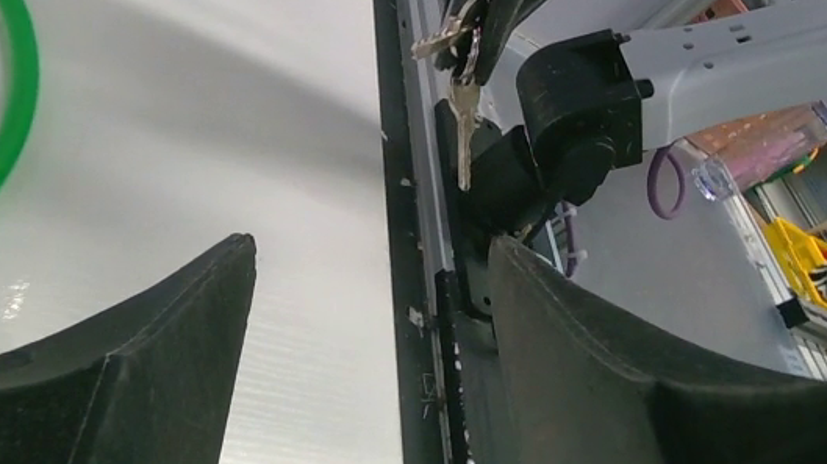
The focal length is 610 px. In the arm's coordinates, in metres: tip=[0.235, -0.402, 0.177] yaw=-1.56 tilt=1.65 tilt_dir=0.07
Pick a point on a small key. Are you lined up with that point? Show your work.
Small key: at (465, 94)
Where the gripper would land, going straight down: (151, 453)
Error right in the picture ≈ 0.003 m
Error up in the picture ≈ 0.023 m
Picture right, in the arm's axes = (cos(yaw), sin(yaw)) = (cos(-1.56), sin(-1.56)) = (0.011, -1.000)
Picture up, in the arm's axes = (-sin(yaw), cos(yaw)) = (1.000, 0.011)
Move = error right · picture right + error up · picture up = 0.003 · (0.011, -1.000) + 0.023 · (1.000, 0.011) = (0.023, -0.003) m
Target = tip + move = (0.235, -0.402) + (0.023, -0.003) = (0.258, -0.405) m
Length of the move = √(0.023² + (-0.003)²) = 0.023 m
Lined up (within 0.02 m)? 0.023 ≥ 0.02, so no
